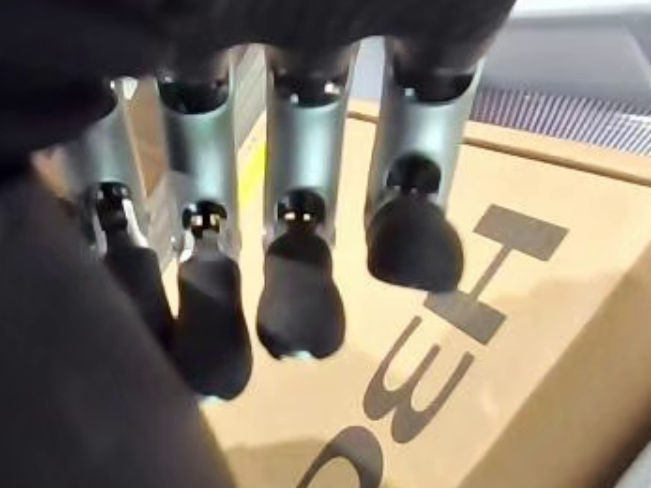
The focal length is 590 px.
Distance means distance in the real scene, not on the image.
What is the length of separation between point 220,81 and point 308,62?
19 mm

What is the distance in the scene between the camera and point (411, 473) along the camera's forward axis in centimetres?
26.5

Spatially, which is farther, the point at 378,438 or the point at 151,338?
the point at 378,438

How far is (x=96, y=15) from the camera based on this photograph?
0.06 m

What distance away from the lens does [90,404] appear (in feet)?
0.22

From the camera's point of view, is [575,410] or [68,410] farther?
[575,410]

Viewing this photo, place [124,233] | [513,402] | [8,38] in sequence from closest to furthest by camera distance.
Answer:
[8,38] → [124,233] → [513,402]

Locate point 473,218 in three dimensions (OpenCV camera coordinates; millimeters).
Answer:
(67, -11, 298)

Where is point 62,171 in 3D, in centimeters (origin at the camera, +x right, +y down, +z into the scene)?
(-5.2, -1.5, 11.1)

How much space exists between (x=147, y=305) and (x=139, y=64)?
5.6 cm

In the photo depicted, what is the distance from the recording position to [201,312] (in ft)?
0.38

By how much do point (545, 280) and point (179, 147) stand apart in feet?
0.63

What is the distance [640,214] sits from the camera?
0.26 metres

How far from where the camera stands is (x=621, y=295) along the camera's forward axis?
10.16 inches

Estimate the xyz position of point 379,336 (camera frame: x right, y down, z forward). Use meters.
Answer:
(0.026, 0.046, 0.299)

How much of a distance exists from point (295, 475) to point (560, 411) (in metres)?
0.12

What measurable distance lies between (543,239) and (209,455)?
22.3 cm

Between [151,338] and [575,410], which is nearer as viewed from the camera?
[151,338]

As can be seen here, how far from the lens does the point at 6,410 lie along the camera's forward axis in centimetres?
5.9

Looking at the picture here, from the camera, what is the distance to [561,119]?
43.4 cm

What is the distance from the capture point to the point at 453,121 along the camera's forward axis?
121 millimetres

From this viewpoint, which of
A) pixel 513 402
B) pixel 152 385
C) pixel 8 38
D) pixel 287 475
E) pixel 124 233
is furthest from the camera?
pixel 287 475

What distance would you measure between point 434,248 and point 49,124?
2.94 inches
